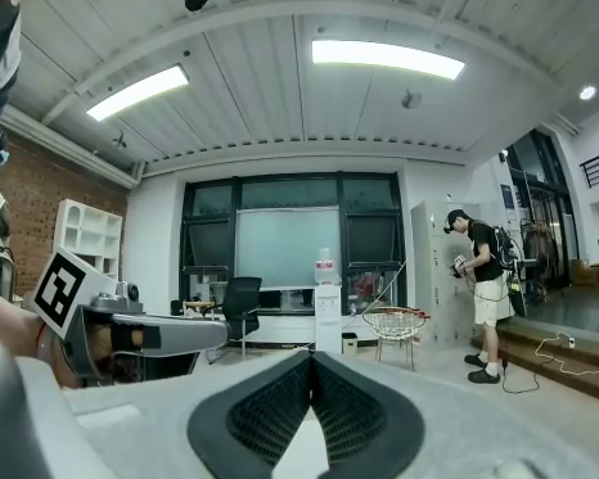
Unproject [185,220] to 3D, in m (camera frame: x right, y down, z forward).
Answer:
(-1.989, -0.357, 3.190)

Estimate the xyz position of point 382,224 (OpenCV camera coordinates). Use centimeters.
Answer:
(130.9, -25.9, 292.5)

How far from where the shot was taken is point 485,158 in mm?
2181

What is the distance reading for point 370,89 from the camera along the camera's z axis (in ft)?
5.839

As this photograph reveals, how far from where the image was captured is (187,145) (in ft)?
8.958

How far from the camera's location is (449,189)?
257.9cm

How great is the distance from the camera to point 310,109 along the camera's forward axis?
2166 mm

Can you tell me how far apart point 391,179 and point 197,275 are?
3660mm

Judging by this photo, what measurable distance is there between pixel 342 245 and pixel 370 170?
1360mm

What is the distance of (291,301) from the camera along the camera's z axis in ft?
9.349

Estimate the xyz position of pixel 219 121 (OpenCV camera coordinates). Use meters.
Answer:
(-1.067, -1.563, 2.309)

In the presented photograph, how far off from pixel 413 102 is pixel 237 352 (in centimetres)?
343.6

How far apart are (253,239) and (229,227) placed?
453 millimetres

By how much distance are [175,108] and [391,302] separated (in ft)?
13.053

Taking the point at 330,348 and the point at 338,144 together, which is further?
the point at 338,144

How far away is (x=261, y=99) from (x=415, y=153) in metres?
2.346

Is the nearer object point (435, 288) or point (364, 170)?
point (435, 288)

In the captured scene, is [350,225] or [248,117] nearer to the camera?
[248,117]

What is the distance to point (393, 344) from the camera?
2134mm

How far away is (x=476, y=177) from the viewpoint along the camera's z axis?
256.6 centimetres

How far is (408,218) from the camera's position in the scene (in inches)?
103.25
